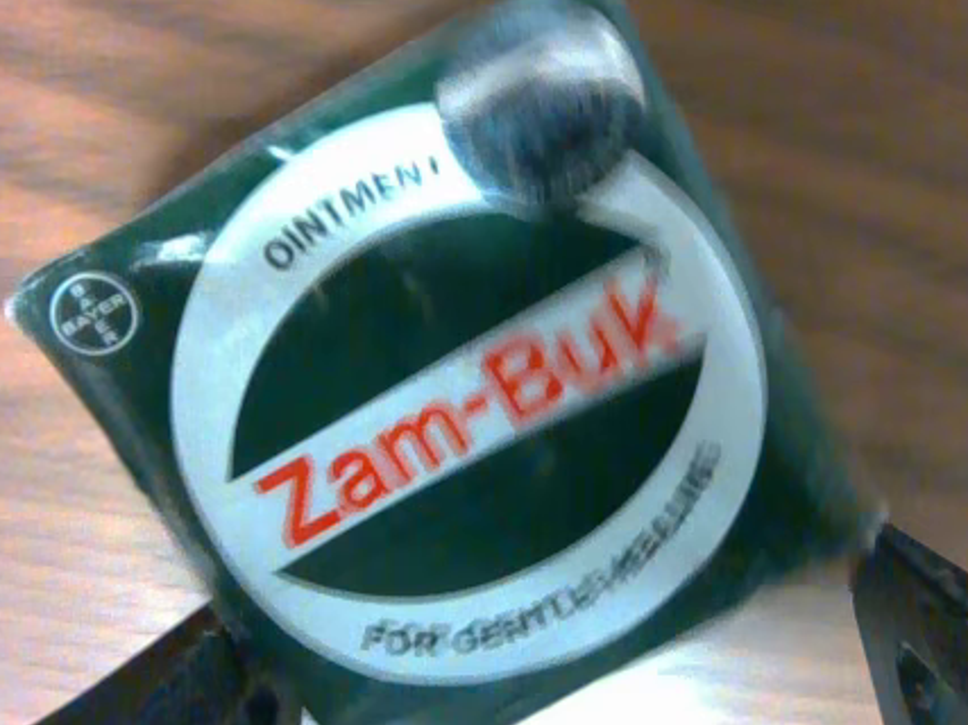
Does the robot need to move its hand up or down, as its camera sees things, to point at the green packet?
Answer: up
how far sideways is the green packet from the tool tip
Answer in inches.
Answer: left 0.5 inches
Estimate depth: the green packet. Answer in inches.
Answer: about 2.7 inches
